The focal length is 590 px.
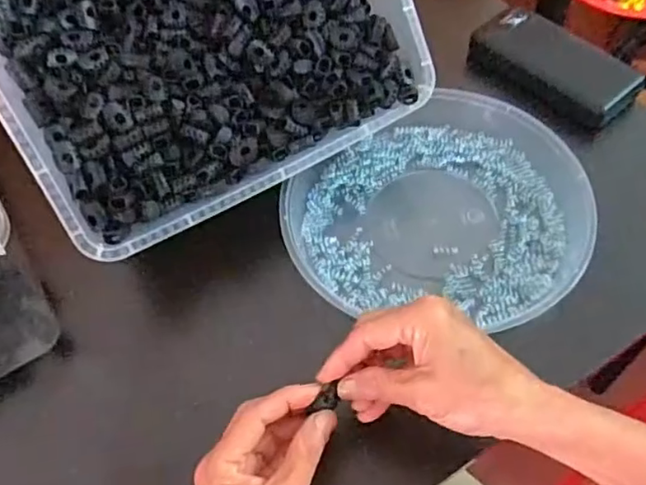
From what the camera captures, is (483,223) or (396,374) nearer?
(396,374)

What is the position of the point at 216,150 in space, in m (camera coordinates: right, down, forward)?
(-0.079, -0.068, 0.442)

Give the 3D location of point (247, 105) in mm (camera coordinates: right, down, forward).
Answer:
(-57, -104, 451)

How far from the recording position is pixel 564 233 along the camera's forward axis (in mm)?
460

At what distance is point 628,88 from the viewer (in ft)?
1.73

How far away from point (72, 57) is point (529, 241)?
36.9cm

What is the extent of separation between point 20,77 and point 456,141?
13.60 inches

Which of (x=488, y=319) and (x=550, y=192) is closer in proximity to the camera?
(x=488, y=319)

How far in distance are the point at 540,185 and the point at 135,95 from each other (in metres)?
0.33

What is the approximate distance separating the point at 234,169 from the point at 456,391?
0.23m

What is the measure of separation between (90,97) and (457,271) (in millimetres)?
296

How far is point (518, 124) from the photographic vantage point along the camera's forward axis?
1.649 feet

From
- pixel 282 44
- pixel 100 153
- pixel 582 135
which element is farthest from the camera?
pixel 582 135

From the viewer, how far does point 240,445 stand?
0.33m

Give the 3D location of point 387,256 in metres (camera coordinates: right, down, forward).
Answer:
(0.051, 0.011, 0.468)

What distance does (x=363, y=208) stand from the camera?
49.4cm

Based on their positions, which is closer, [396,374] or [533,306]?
[396,374]

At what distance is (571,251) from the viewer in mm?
447

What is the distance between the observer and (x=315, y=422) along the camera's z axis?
1.143ft

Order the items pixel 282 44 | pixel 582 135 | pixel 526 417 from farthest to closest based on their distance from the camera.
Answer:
pixel 582 135, pixel 282 44, pixel 526 417

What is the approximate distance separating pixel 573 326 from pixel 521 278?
147mm

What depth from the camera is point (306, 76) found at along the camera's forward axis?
459 millimetres

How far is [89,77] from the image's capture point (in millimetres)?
429
